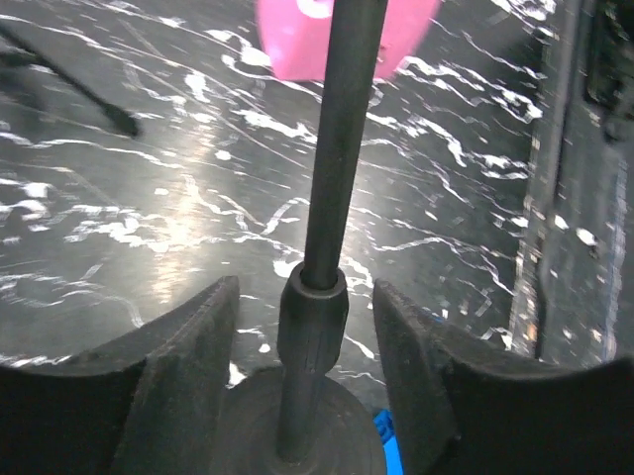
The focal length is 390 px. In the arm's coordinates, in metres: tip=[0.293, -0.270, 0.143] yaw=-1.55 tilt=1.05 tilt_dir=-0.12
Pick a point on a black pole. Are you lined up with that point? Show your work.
Black pole: pixel (313, 306)
Spot straight below the gripper: (304, 287)
Error right in the image ≈ -0.005 m, after correcting for the viewing angle (in raw pixels, the point is right of the landing spot)
Error up in the image ≈ -0.006 m
Image right, in the arm's axes = (cos(yaw), sin(yaw)) = (cos(-1.55), sin(-1.55)) = (0.021, -1.000)
Image up, in the arm's axes = (-sin(yaw), cos(yaw)) = (1.000, 0.021)
Move = error right × image right + error up × image up = -0.005 × (0.021, -1.000) + (-0.006) × (1.000, 0.021) = (-0.006, 0.005) m
Goal = tip + move = (0.293, -0.270) + (-0.006, 0.005) = (0.287, -0.265) m
Length of the move = √((-0.006)² + 0.005²) = 0.008 m
Lined up (within 0.02 m)? 0.008 < 0.02, so yes
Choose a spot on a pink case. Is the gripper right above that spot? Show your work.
Pink case: pixel (293, 27)
Spot straight below the gripper: (304, 287)
Error right in the image ≈ 0.010 m, after correcting for the viewing angle (in raw pixels, the point is left of the landing spot)
Error up in the image ≈ 0.172 m
Image right, in the arm's axes = (cos(yaw), sin(yaw)) = (cos(-1.55), sin(-1.55)) = (0.021, -1.000)
Image up, in the arm's axes = (-sin(yaw), cos(yaw)) = (1.000, 0.021)
Move = error right × image right + error up × image up = 0.010 × (0.021, -1.000) + 0.172 × (1.000, 0.021) = (0.172, -0.006) m
Goal = tip + move = (0.293, -0.270) + (0.172, -0.006) = (0.465, -0.276) m
Length of the move = √(0.172² + (-0.006)²) = 0.172 m
Lined up (within 0.02 m)? 0.172 ≥ 0.02, so no
